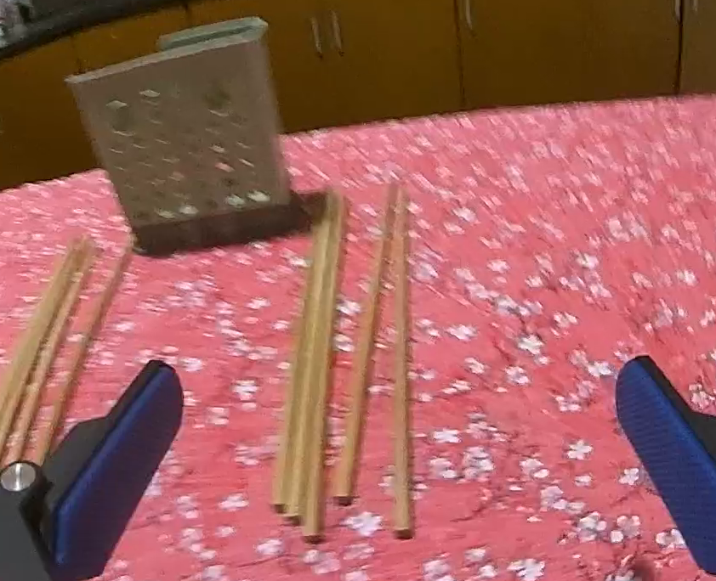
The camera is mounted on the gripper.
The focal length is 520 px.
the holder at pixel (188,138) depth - 32 cm
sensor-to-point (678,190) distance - 34 cm
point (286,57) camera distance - 137 cm
